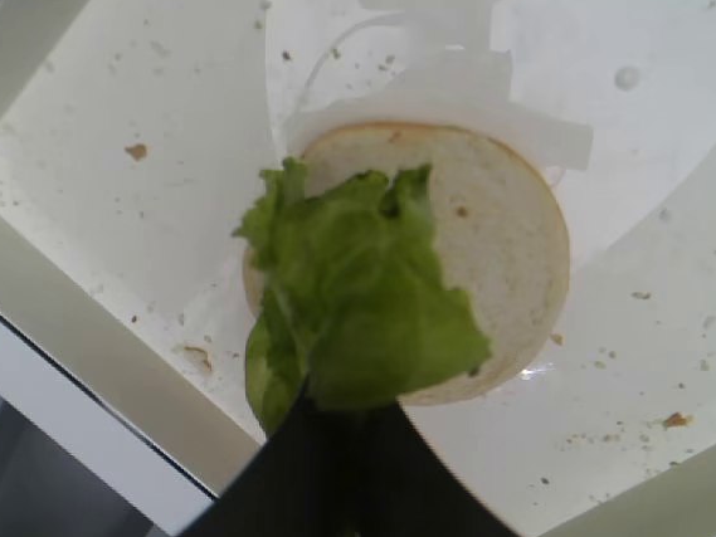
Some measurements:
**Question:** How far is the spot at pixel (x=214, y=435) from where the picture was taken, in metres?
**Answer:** 0.224

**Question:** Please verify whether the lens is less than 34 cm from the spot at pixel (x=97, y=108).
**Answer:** Yes

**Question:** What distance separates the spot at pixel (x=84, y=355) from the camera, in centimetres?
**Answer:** 20.5

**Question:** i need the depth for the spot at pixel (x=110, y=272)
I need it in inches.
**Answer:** 8.3

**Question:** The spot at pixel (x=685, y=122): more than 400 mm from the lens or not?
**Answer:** No

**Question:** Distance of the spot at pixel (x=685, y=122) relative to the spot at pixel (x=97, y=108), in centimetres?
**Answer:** 16.9

